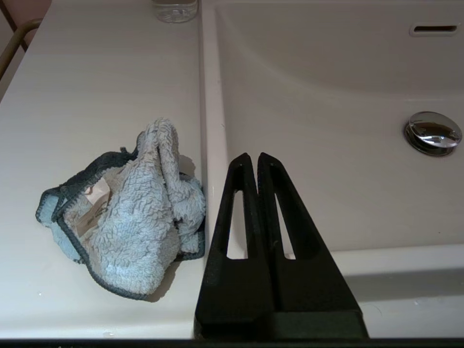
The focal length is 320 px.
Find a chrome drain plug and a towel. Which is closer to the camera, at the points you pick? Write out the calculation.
Chrome drain plug: at (433, 134), depth ~ 38.9 cm
Towel: at (122, 214), depth ~ 19.9 cm
Depths: 19.9 < 38.9
Closer to the camera: towel
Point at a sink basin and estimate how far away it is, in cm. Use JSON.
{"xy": [324, 69], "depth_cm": 44.2}
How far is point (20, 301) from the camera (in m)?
0.226
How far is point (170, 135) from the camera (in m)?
0.218
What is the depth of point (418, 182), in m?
0.345
